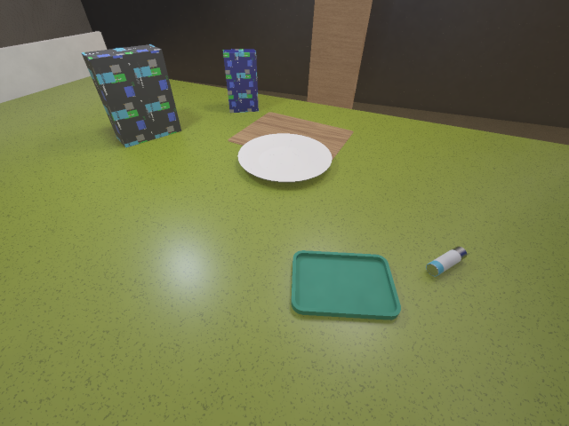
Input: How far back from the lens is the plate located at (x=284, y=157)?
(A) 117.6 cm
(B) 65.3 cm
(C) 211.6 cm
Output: (B)
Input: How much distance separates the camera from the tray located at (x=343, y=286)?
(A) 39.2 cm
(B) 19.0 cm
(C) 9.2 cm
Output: (A)
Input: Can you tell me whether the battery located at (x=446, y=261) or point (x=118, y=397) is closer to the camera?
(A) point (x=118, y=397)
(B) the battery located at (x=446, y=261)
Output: (A)
